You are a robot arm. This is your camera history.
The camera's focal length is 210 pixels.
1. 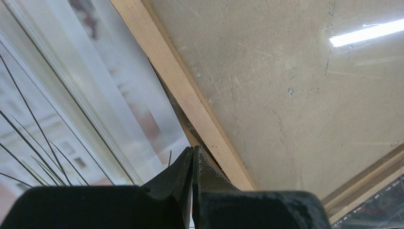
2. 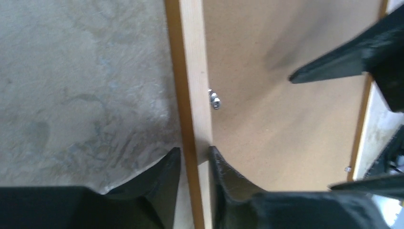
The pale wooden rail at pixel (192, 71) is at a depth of 13.6 cm.
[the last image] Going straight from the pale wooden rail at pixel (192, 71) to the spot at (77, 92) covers 6.9 cm.
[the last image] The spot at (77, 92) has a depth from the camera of 11.1 cm.
